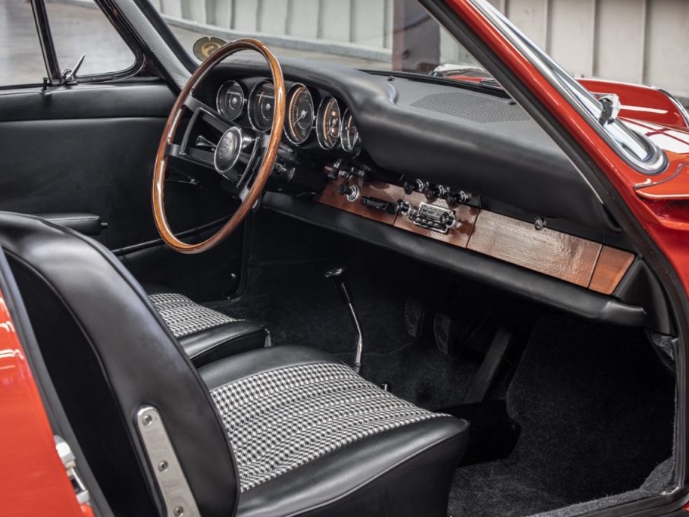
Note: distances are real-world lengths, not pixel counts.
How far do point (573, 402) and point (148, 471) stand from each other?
1.49 meters

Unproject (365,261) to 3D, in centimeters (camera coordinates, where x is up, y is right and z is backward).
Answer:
(-1, 7, -289)

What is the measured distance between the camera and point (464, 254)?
2150 mm

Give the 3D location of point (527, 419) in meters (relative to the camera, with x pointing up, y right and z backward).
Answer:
(-0.46, 0.52, -2.39)

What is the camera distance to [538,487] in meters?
2.25

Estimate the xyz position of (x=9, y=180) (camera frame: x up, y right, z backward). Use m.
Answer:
(0.24, -1.05, -2.59)

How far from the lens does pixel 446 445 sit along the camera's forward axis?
5.34ft

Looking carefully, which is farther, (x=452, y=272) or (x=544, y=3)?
(x=544, y=3)

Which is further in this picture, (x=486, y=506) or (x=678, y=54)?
(x=678, y=54)

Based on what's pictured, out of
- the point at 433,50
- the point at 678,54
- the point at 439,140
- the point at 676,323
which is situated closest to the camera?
the point at 676,323

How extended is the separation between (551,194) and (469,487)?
0.89 m

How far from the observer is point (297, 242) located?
3.00 metres

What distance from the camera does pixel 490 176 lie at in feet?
6.39

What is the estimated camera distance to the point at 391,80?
2.47 m

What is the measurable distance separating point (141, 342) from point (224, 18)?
186 cm

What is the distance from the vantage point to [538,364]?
244cm

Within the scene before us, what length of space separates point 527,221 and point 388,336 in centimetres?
96

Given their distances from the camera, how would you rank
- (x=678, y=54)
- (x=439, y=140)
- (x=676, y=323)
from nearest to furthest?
(x=676, y=323) → (x=439, y=140) → (x=678, y=54)

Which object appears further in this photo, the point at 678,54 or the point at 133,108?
the point at 678,54

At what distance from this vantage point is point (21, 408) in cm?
98

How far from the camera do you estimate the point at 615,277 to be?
178 centimetres

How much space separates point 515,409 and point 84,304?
1583 mm

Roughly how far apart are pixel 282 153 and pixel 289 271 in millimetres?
612
